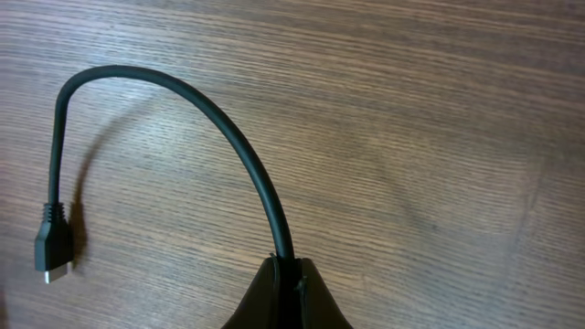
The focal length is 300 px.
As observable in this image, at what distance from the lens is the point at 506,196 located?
6.41 inches

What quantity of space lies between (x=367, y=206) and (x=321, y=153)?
41 millimetres

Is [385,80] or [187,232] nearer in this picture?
[385,80]

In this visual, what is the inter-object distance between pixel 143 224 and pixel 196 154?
0.060m

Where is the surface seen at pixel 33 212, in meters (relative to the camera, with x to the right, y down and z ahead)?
(-0.179, 0.034, 0.205)

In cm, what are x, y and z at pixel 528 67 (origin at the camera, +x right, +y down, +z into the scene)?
(12.7, -5.1, 15.6)

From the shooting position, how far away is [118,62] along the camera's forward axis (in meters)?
0.187

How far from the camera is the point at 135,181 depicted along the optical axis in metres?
0.192

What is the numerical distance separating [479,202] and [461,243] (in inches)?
1.01

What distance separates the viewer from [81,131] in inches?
7.66

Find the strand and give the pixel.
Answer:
[225,122]

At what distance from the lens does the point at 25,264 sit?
209mm

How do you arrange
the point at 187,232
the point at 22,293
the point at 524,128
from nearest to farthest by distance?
the point at 524,128, the point at 187,232, the point at 22,293

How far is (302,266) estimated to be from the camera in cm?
8.4

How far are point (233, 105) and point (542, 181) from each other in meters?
0.179

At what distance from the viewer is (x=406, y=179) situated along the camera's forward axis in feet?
0.556

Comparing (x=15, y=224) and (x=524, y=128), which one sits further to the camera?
(x=15, y=224)

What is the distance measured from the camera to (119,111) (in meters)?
0.190
